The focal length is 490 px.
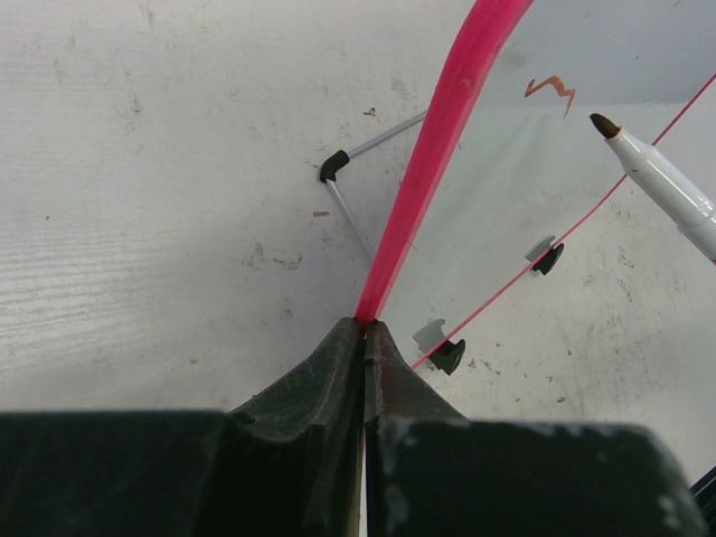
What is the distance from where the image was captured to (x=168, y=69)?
0.957ft

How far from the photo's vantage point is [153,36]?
0.290m

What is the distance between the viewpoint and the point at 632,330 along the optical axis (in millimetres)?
500

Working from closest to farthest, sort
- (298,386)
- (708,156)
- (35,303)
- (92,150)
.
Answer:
(298,386), (35,303), (92,150), (708,156)

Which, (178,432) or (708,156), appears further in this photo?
(708,156)

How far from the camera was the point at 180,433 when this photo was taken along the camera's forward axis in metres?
0.033

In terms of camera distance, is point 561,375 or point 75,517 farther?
point 561,375

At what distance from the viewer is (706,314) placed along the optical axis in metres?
0.586

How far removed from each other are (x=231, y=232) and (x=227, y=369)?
8.2 centimetres

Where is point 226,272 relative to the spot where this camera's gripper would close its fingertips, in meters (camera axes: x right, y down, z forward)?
(-0.080, -0.016, 0.144)

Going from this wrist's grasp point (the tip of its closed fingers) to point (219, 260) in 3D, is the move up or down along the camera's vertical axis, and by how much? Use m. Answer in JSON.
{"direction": "up", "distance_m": 0.024}

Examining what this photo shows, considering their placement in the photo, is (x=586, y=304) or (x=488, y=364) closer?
(x=488, y=364)

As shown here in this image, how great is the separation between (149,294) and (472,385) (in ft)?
0.801

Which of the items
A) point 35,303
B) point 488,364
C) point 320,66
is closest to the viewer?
point 35,303

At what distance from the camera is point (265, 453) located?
0.042 metres

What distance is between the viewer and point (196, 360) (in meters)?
0.277

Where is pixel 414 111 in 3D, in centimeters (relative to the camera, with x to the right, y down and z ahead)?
(4.5, -12.5, 38.5)

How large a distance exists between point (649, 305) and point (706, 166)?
10.61 inches

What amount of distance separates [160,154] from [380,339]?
217 millimetres

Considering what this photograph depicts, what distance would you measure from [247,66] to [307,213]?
0.333 ft

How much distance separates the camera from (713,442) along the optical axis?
1.823 ft

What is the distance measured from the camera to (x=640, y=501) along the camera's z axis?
28mm

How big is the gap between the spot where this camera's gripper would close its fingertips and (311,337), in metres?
0.170

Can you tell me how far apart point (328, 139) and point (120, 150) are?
13.2 cm

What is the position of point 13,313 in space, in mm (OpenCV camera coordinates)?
(-166, 22, 240)

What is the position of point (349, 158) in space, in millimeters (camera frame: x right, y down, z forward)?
(-5, -78, 345)

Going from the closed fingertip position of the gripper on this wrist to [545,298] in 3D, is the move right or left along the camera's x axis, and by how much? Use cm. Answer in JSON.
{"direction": "right", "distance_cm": 17.0}
